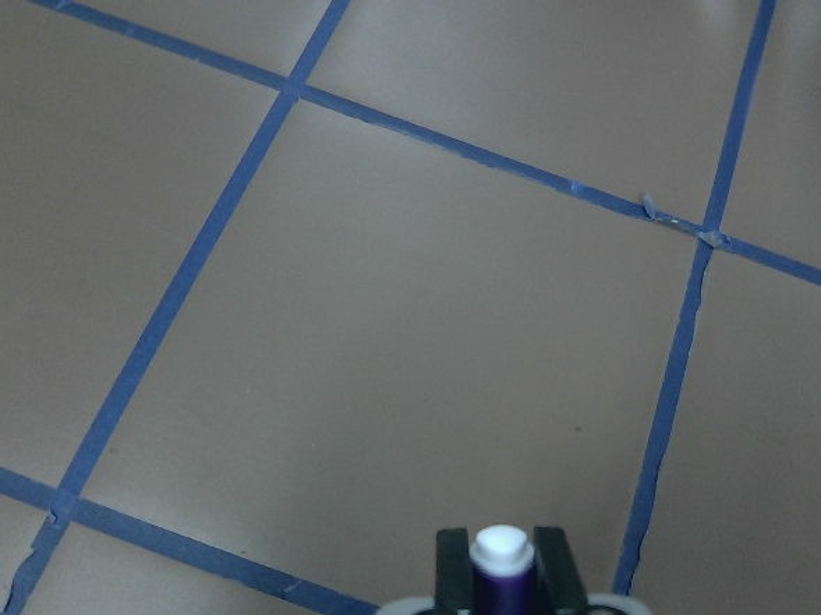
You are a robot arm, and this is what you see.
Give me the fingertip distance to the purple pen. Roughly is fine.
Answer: 2 cm away.
